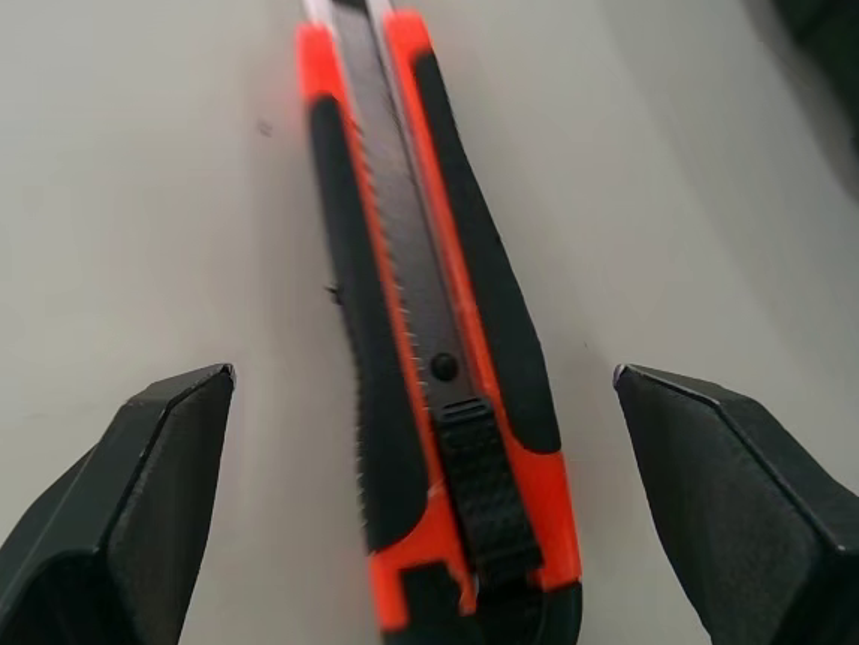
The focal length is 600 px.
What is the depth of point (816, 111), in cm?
14.2
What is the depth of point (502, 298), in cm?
11.3
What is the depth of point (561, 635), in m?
0.095
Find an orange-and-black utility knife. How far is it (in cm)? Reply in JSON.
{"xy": [467, 511], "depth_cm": 10.0}
